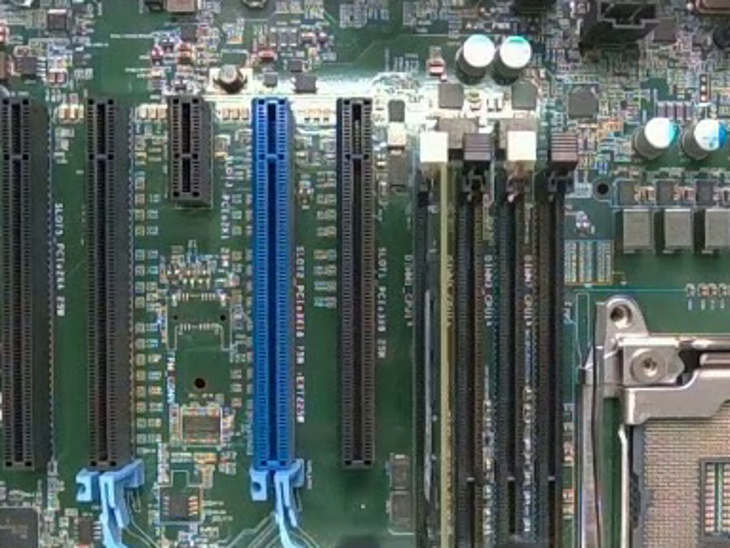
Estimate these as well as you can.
- What's the distance to the spot at pixel (565, 400) from the camera position? Roughly is fine.
- About 19 centimeters.
- What distance separates the ram located at (447, 375) from the camera? Roughly is fine.
- 19 centimeters.
- Work out how far the spot at pixel (660, 292) is from the camera's viewpoint. Roughly is fine.
- About 19 centimeters.
- Check: the board located at (213, 320) nearer than 30 centimeters to camera?
- yes
- What distance separates the ram located at (447, 375) from the board located at (213, 320)? Roughly is fine.
- About 6 centimeters apart.
- Checking: how far is the spot at pixel (660, 292) from the spot at pixel (383, 252)? Roughly is fine.
- They're about 7 centimeters apart.
